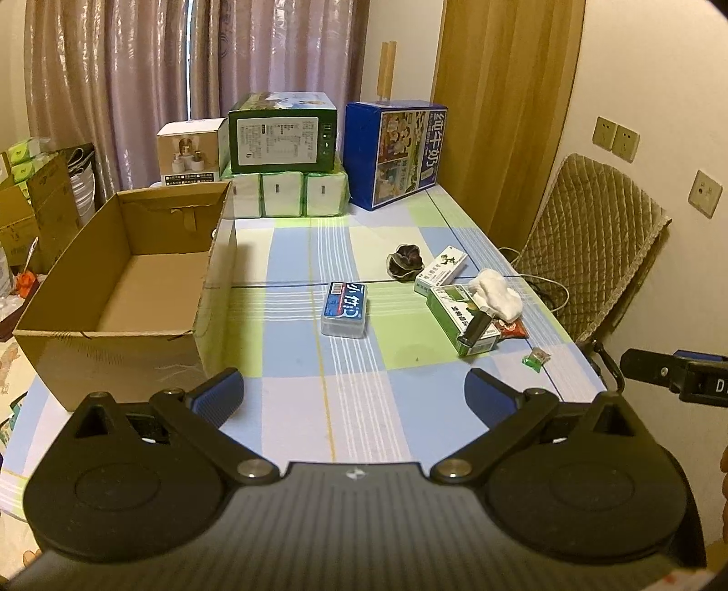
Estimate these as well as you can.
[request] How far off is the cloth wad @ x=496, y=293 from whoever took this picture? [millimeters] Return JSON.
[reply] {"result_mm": 468}
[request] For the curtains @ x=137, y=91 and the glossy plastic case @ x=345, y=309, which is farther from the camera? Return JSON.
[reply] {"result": "curtains"}
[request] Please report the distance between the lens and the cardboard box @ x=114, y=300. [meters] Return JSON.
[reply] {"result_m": 0.434}
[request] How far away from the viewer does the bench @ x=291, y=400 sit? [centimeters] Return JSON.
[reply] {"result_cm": 35.4}
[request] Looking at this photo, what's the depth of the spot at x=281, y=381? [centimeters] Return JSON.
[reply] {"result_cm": 37.4}
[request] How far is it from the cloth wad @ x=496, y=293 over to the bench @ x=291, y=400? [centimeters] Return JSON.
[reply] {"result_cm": 32.0}
